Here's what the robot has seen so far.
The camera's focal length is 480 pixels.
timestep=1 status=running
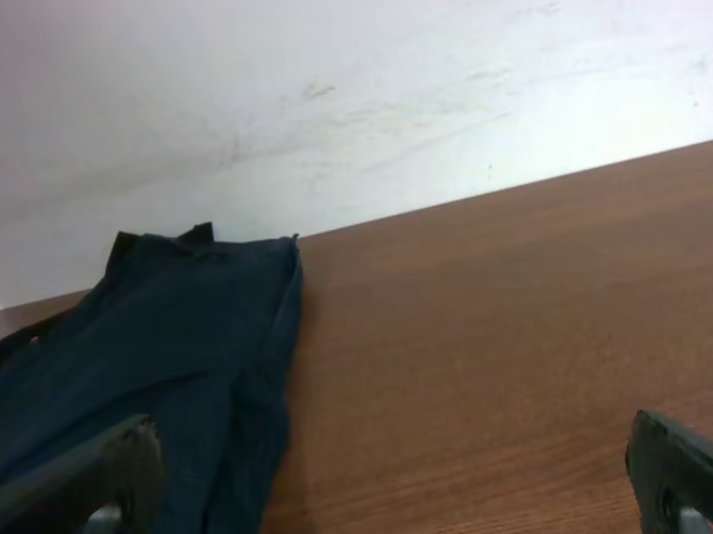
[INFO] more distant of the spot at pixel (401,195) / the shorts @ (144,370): the spot at pixel (401,195)
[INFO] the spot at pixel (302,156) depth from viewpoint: 23.4 inches
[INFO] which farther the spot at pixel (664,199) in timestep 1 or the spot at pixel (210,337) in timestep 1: the spot at pixel (664,199) in timestep 1
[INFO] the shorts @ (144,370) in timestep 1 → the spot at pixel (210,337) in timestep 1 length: 2.0 inches
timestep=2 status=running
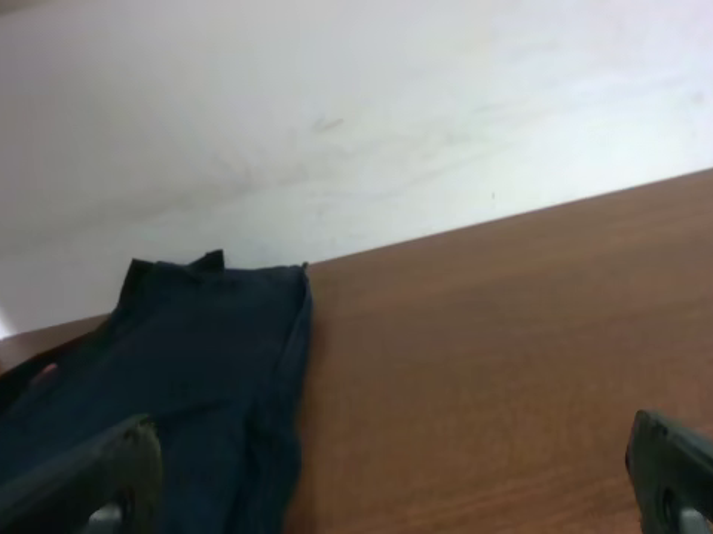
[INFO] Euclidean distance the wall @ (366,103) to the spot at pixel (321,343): 11.2 inches
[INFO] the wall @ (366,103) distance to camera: 22.2 inches
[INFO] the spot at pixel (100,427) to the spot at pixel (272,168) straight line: 13.7 inches
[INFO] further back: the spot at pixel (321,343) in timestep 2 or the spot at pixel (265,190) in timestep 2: the spot at pixel (265,190) in timestep 2
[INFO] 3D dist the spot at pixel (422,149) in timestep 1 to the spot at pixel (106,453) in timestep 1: 21.6 inches
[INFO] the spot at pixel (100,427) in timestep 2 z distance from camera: 14.1 inches
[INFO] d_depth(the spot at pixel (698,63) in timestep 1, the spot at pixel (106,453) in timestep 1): 17.9 inches
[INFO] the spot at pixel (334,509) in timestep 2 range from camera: 12.1 inches
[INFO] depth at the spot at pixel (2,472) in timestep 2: 13.9 inches
